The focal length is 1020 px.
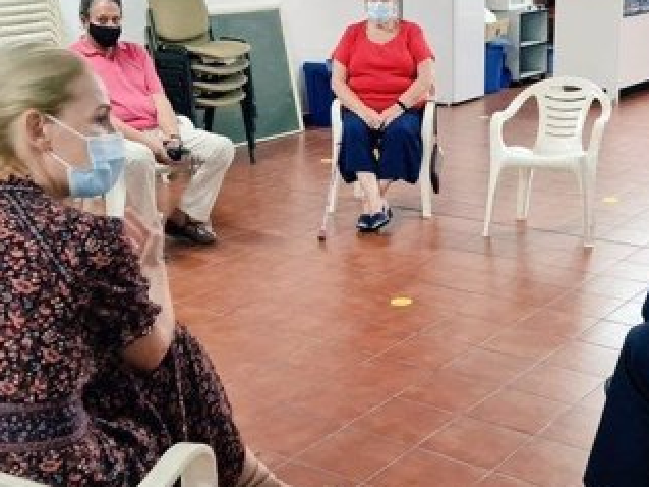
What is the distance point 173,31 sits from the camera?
6.35 m

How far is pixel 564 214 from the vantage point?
5.10 meters

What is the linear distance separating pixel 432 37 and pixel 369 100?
3.43 meters

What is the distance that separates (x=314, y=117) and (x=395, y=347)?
4.41m

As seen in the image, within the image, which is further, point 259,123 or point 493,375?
point 259,123

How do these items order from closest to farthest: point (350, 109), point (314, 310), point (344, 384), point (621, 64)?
point (344, 384), point (314, 310), point (350, 109), point (621, 64)

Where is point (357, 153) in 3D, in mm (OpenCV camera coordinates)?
(162, -434, 4943)

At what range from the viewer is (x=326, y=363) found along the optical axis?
343cm

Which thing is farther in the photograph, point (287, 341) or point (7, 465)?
point (287, 341)

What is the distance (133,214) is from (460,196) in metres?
3.60

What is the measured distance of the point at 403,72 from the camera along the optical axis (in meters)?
4.91

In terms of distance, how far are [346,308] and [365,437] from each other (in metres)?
1.07

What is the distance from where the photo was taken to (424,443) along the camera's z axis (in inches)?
112

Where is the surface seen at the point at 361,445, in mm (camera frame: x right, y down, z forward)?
(105, 565, 2857)

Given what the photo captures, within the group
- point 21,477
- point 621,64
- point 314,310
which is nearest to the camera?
point 21,477

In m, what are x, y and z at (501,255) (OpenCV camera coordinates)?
(0.79, 0.05, 4.49)

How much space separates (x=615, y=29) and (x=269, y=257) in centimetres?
498

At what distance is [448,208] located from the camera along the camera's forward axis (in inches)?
208

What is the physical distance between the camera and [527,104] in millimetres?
8395

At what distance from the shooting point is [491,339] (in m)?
3.56

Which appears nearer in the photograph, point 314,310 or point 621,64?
point 314,310

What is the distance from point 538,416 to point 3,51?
1.89 meters

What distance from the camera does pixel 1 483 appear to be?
1442mm
